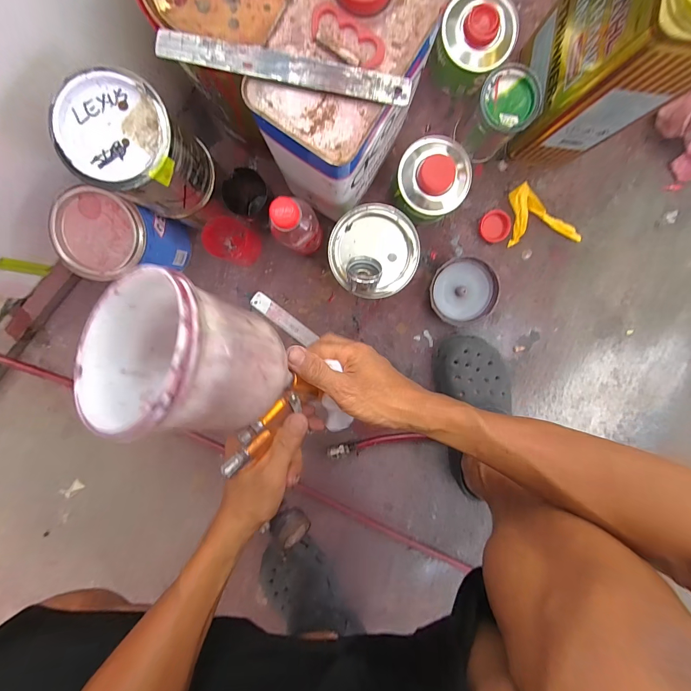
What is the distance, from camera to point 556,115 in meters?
0.397

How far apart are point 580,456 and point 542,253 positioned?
396 millimetres

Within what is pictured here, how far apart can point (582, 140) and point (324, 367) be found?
18.04 inches

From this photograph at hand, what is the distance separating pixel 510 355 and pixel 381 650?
432 mm

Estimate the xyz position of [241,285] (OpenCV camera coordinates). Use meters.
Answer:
(-0.166, -0.096, 0.528)

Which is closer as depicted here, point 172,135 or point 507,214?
point 172,135

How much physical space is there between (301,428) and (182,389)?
16.6 cm

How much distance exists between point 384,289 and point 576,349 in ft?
1.244

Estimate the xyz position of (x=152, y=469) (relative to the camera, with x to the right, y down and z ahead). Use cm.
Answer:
(-35.4, 22.5, 61.7)

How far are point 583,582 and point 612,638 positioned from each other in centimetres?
3.6

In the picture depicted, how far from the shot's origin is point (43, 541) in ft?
1.957

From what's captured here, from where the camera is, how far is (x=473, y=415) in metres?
0.289

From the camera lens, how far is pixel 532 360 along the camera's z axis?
55.4cm

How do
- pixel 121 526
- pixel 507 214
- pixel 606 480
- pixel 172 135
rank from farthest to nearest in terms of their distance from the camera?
pixel 121 526 → pixel 507 214 → pixel 172 135 → pixel 606 480

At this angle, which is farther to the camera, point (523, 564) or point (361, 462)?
point (361, 462)

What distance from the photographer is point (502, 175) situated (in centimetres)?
51.4

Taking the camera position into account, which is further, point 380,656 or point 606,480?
point 380,656

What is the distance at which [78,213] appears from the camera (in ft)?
1.279

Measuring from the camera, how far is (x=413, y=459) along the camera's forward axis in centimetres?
57.9

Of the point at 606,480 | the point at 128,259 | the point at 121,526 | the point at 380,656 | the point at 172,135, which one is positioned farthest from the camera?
the point at 121,526

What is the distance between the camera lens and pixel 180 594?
0.995 ft

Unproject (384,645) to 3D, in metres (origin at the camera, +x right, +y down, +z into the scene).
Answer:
(0.042, 0.315, 0.355)

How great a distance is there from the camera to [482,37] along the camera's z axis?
1.378 feet
